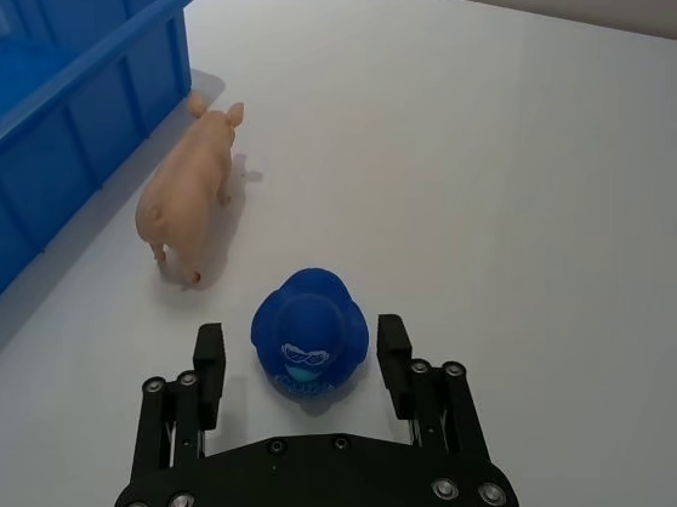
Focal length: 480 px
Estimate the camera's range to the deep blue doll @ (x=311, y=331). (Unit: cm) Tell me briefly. Seen from the camera, the deep blue doll @ (x=311, y=331) lies at a depth of 16.2cm.
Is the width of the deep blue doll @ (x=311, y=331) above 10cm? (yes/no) No
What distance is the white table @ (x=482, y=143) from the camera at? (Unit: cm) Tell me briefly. Along the camera's viewing axis, the white table @ (x=482, y=143) is 29.9cm out.
